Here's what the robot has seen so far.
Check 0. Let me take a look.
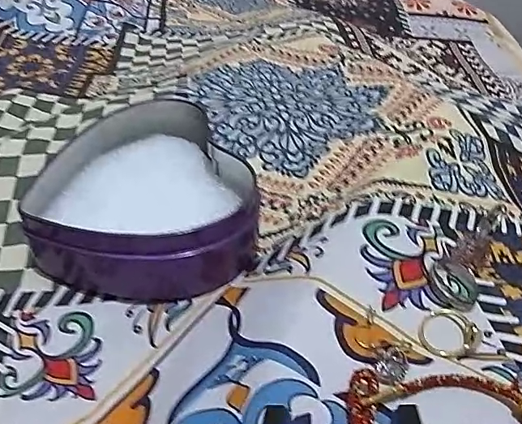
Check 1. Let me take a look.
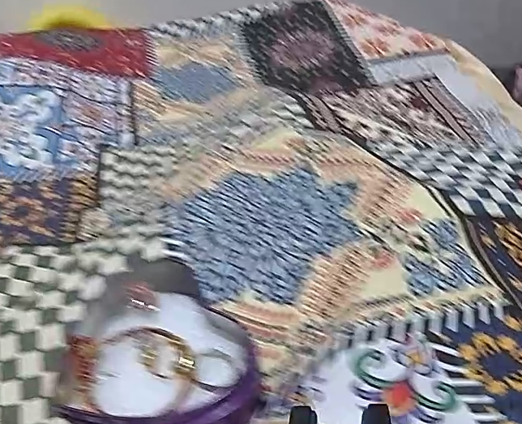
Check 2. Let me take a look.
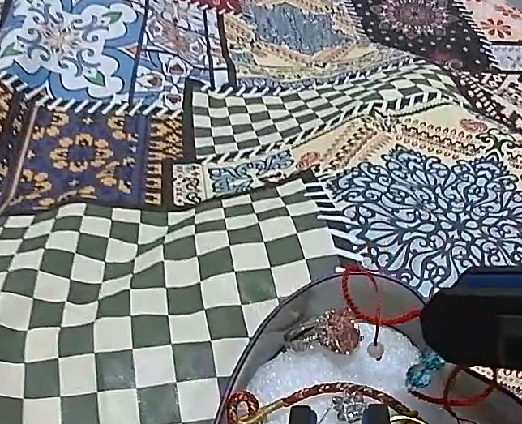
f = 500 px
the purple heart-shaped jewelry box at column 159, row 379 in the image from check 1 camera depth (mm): 222
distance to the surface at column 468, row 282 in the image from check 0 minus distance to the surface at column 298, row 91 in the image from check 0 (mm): -140
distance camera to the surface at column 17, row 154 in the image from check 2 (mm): 299
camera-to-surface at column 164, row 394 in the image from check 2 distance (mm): 166
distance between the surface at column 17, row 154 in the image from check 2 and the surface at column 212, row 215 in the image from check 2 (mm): 153
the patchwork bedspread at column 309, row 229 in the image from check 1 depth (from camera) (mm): 315
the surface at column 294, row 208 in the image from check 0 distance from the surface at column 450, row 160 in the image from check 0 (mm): 87
